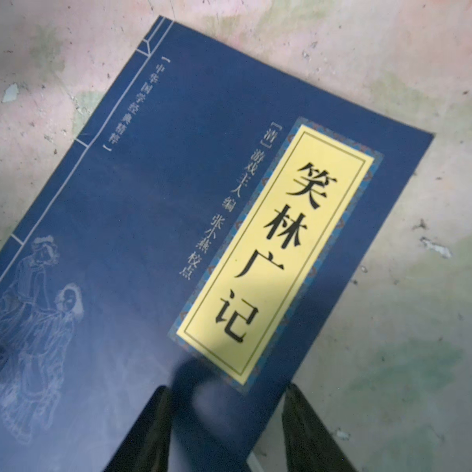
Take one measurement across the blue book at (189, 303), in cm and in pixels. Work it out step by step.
True span ~ 14.5 cm
Edge pixels: (27, 211), (298, 365)
Apparent span = sqrt((298 - 27)**2 + (365 - 211)**2) = 312 px
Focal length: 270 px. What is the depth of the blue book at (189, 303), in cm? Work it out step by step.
Depth = focal length * true span / apparent span = 270 * 14.5 / 312 = 12.5 cm
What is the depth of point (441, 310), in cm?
10.0
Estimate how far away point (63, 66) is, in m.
0.148
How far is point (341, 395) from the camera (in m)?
0.104
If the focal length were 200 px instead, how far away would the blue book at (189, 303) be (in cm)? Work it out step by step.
Depth = focal length * true span / apparent span = 200 * 14.5 / 312 = 9.3 cm
